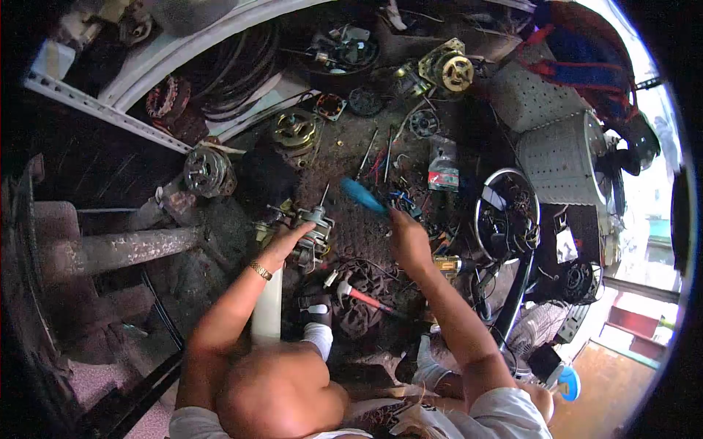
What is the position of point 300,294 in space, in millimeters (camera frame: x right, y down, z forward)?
(-115, 200, 582)

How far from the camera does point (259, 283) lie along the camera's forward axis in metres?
0.38

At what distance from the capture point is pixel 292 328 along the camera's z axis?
0.55m

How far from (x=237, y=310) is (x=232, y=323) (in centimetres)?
2.6

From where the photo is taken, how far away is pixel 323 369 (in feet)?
0.84

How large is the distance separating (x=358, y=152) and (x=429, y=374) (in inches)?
25.09

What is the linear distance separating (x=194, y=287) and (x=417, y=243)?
652mm

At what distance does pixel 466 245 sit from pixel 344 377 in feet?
1.92

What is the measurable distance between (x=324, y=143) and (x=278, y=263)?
365mm

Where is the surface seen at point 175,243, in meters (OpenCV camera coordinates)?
(-0.370, 0.051, 0.396)

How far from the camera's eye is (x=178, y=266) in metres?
0.56

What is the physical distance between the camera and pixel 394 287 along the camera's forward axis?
626 millimetres

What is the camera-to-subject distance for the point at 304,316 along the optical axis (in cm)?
56.2

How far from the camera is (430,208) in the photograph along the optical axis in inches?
24.32

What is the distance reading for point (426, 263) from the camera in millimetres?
380

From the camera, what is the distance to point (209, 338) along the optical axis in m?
0.29

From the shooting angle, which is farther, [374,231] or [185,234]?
[374,231]

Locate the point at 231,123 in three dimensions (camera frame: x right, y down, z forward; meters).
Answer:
(-0.292, -0.253, 0.504)

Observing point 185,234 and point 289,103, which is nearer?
point 185,234

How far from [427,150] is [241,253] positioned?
623 millimetres
